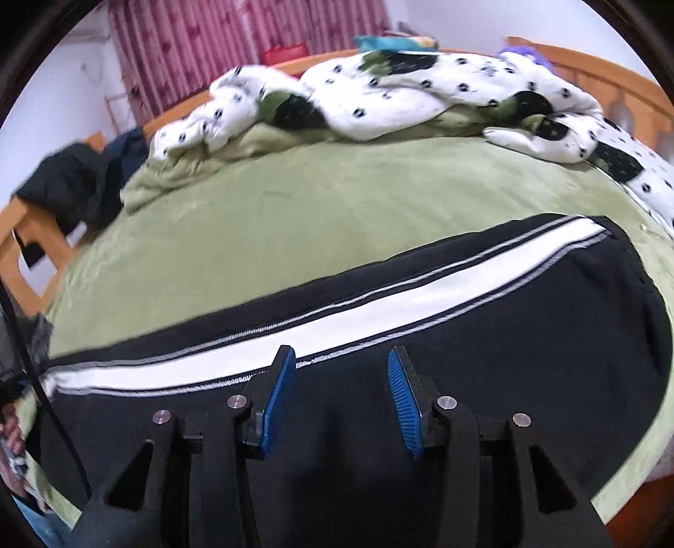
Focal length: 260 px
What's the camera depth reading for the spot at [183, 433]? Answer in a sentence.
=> The scene depth at the spot at [183, 433] is 6.3 cm.
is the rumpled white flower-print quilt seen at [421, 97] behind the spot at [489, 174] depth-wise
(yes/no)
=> yes
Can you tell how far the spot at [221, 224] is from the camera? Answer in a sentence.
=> The z-distance from the camera to the spot at [221, 224] is 39.8 cm.
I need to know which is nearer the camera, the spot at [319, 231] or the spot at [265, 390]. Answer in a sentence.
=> In the depth comparison of the spot at [319, 231] and the spot at [265, 390], the closer one is the spot at [265, 390].
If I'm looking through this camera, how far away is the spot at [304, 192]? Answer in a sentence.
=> From the viewpoint of this photo, the spot at [304, 192] is 40.8 cm away.
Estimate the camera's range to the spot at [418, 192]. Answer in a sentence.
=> Looking through the camera, the spot at [418, 192] is about 35.3 cm away.
